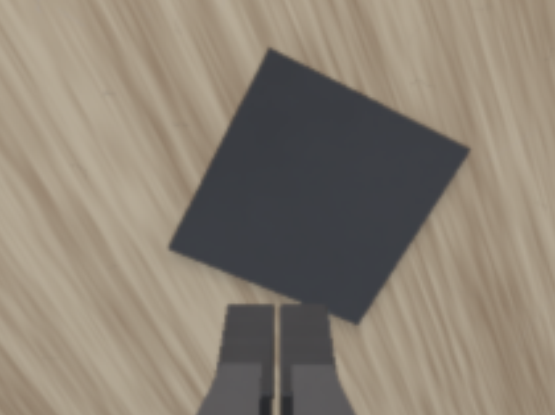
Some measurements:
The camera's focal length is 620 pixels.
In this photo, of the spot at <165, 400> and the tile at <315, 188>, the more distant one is the spot at <165, 400>.
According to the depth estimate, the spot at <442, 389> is 27.1 centimetres from the camera.
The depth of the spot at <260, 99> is 20.7 centimetres.
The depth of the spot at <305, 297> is 24.2 centimetres.
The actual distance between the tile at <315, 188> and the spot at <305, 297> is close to 4.5 centimetres.
